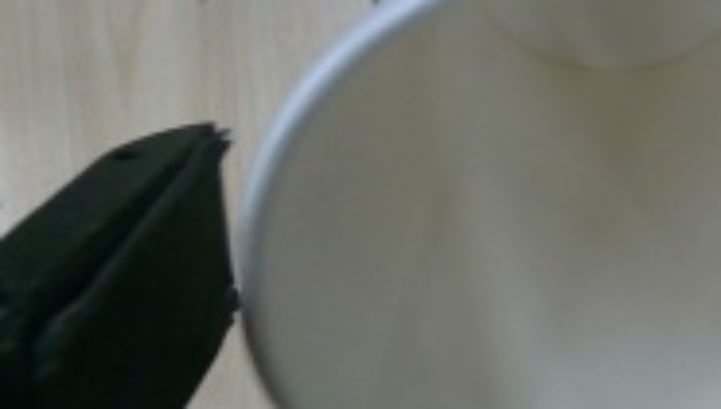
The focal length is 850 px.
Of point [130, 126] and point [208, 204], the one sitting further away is point [130, 126].
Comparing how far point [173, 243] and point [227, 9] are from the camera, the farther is point [227, 9].
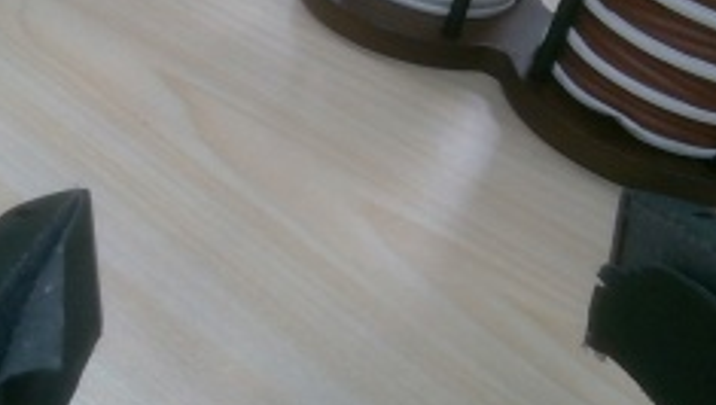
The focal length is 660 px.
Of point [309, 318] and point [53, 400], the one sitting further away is point [309, 318].
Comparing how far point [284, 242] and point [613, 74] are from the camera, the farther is point [613, 74].
